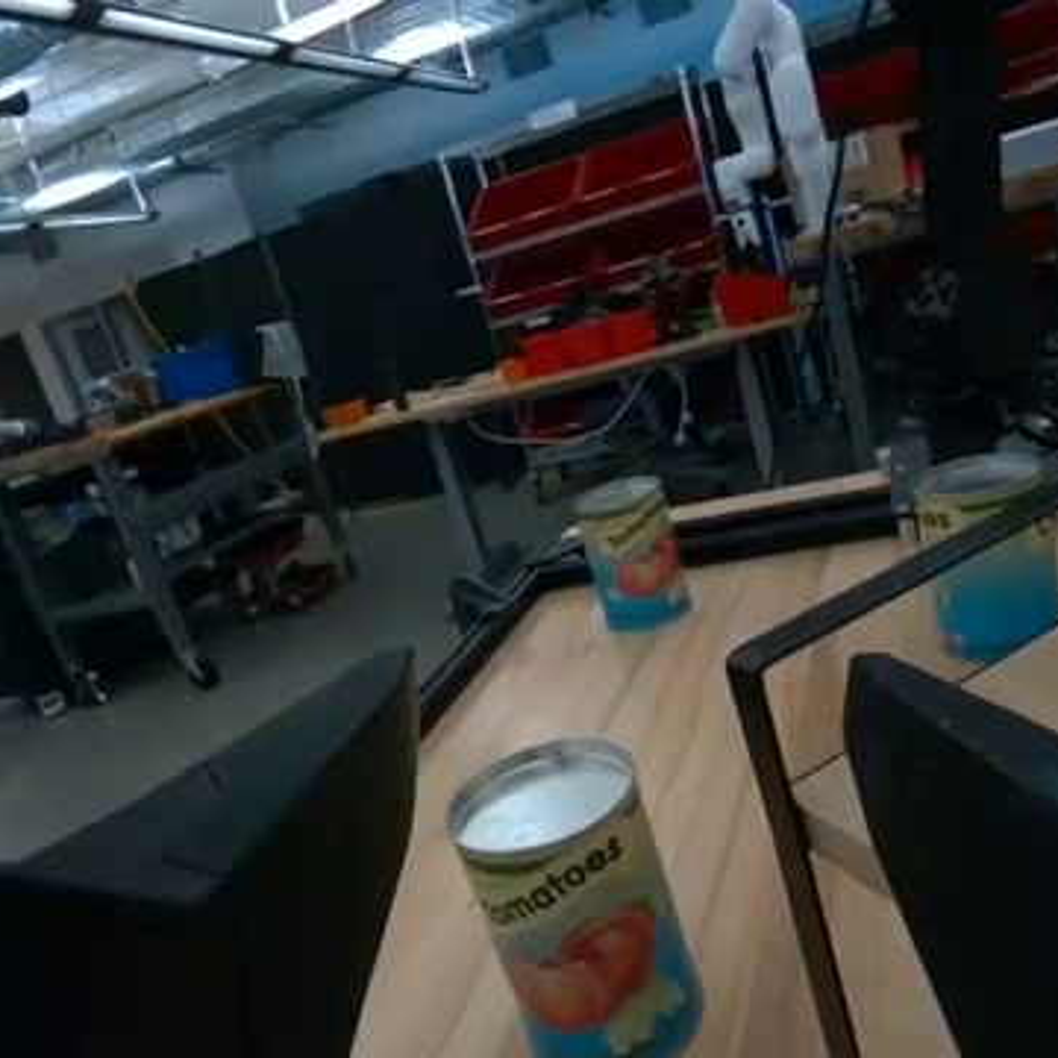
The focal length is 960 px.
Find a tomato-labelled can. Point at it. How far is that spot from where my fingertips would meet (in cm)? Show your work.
Where the fingertips would meet: at (656, 705), depth: about 11.0 cm
Tomato-labelled can: at (553, 894), depth: about 30.2 cm
Ahead = object depth - fingertip depth = 30.2 - 11.0 = 19.2 cm
Right of the fingertips: about -1.5 cm
Down from the fingertips: about 9.4 cm
Total distance = sqrt(ahead^2 + right^2 + down^2) = sqrt(19.2^2 + (-1.5)^2 + 9.4^2) = 21.4 cm
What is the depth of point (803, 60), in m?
2.34
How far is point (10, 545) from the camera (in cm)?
342.1
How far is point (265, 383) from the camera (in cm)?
378.3
